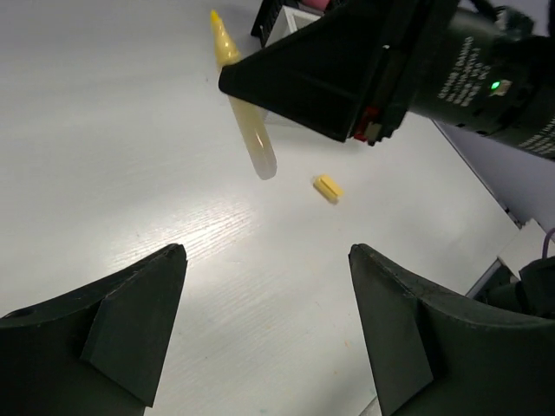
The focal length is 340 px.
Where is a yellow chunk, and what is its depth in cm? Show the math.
Pixel: (324, 184)
Opposite edges: (317, 177), (338, 197)
Size in the image = √((338 - 317)² + (197 - 177)²) = 29 px
Actual size ≈ 4.5 cm
Depth = focal length × actual size / size in the image = 340 × 4.5 / 29 = 52.8 cm
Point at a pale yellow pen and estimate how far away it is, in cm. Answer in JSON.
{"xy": [247, 114], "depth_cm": 21.1}
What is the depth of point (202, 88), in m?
0.515
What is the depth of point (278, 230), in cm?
45.6
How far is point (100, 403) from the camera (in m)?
0.083
